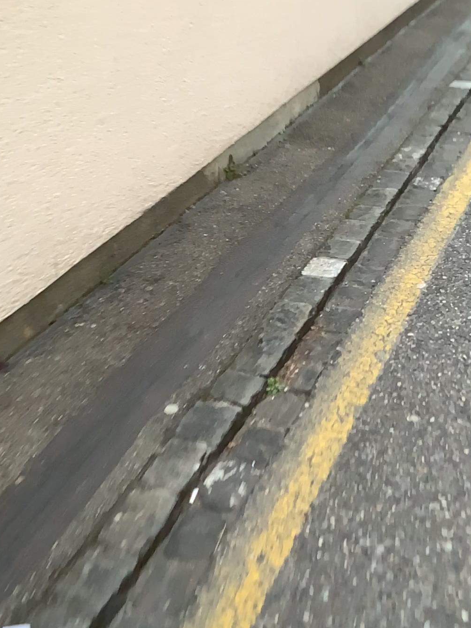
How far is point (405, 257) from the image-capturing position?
262cm

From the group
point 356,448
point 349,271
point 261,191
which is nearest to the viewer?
point 356,448

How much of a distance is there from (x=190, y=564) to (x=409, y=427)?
0.64 metres

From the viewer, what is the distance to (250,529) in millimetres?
1626

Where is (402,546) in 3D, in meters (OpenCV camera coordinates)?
(0.34, 0.48, 1.54)

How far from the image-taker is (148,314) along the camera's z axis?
2367mm

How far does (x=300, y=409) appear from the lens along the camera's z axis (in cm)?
198

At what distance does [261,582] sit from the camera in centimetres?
150

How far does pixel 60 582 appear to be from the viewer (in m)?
1.52

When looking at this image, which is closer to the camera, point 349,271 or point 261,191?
point 349,271

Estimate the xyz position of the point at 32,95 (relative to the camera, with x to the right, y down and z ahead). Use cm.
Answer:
(-58, -62, 212)

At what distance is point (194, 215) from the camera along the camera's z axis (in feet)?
9.77

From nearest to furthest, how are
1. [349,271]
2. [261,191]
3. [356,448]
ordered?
[356,448] < [349,271] < [261,191]

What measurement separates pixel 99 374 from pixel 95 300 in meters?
0.42

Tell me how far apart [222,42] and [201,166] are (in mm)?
525

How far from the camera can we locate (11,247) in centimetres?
215

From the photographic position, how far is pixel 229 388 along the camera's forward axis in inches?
79.9

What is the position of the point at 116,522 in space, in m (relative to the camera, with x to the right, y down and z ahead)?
(-0.26, 0.46, 1.65)

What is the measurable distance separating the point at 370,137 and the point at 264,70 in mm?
600

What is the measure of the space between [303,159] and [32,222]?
5.15 feet

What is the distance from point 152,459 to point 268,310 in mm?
709
